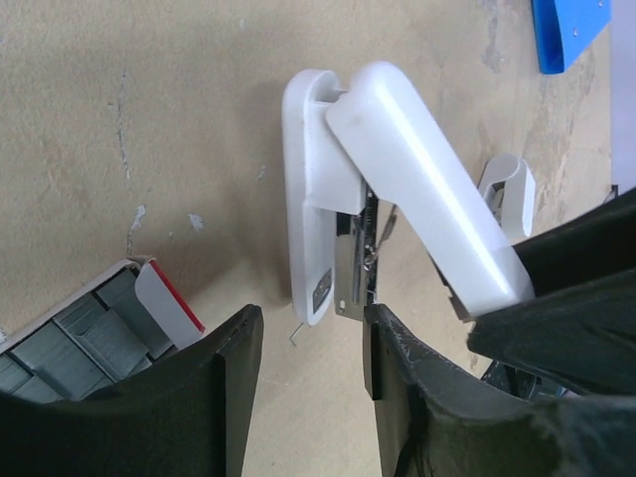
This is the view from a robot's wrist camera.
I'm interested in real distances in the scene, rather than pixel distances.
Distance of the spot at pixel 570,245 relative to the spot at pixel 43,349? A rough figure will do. Roughly 18 cm
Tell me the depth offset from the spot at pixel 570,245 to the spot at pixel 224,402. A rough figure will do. Roughly -6 cm
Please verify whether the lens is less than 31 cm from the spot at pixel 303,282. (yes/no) Yes
